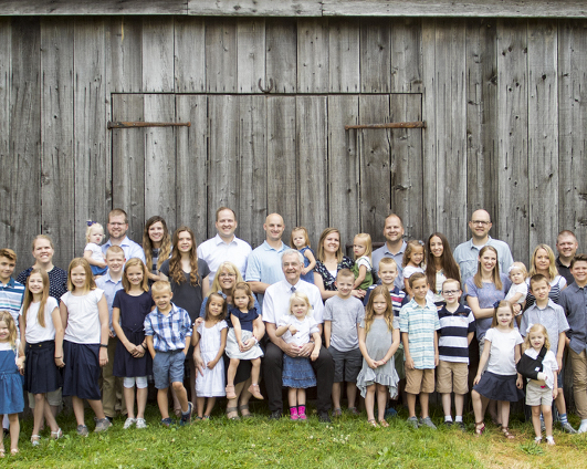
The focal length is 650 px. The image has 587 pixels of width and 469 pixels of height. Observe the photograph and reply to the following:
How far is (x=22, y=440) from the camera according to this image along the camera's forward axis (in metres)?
5.22

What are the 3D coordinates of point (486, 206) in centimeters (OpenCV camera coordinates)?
(192, -28, 651)

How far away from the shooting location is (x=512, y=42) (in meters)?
6.54

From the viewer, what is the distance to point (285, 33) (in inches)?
251

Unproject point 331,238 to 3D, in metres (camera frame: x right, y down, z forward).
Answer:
(0.35, 0.04, 6.00)

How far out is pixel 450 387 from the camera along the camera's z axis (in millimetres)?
5684

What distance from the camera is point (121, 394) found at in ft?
19.1

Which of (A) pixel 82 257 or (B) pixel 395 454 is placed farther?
(A) pixel 82 257

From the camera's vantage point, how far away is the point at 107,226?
6.17 meters

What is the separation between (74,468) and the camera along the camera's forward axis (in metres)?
4.57

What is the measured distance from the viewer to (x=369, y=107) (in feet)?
21.2

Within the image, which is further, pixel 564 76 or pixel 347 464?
pixel 564 76

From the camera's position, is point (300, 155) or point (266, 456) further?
point (300, 155)

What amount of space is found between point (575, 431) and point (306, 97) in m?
3.90

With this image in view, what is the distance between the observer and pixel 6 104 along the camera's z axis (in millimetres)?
6135

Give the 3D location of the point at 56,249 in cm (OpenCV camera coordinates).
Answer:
(-228, 14, 615)

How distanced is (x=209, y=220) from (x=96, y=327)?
1.52m

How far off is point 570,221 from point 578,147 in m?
0.74

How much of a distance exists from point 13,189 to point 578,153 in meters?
5.55

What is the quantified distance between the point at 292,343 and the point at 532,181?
9.63 ft

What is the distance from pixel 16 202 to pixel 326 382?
3.39m
